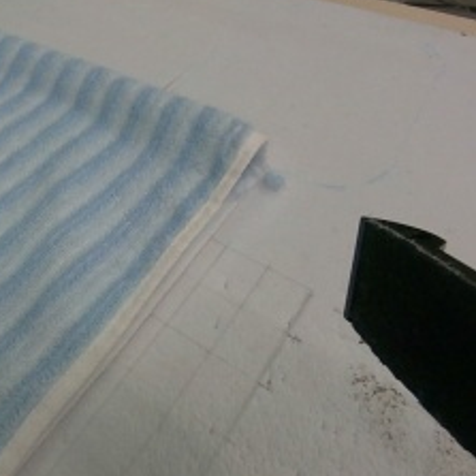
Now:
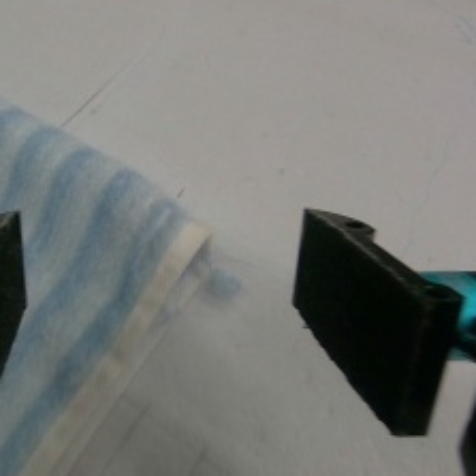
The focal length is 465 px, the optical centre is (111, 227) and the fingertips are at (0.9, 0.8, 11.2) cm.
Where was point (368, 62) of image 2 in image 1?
[360, 67]
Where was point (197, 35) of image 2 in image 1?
[241, 48]
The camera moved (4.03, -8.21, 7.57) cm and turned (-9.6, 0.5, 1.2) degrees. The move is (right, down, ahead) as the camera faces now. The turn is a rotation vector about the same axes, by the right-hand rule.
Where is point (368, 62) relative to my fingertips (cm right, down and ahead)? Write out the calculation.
Match in image 1: (360, 67)
Lens distortion: small
Corrected for the turn = (360, 67) rotated by (9.6, -0.5, -1.2) degrees = (369, -31)
Parallax in y = -31 - 62 = -93 px
Pixels from centre = -31 - 227 = -258 px
Depth = (focal length * move down - pixels from centre * move ahead) / parallax = (465 * (-8.21) - (-258) * 7.57) / (-93) = (-3817.65 - (-1953.06)) / (-93) = -1864.59 / (-93) = 20.0 cm
Right of the camera = (x - centre x) * depth / focal length = (368 - 111) * 20.0 / 465 = 11.1 cm
Down from the camera = (y - centre y) * depth / focal length = (62 - 227) * 20.0 / 465 = -7.1 cm
Offset = (right, down, depth) - fingertips = (11.1, -7.1, 20.0) - (0.9, 0.8, 11.2) = (10.2, -7.9, 8.8) cm
Would the fingertips close on that exact spot? no
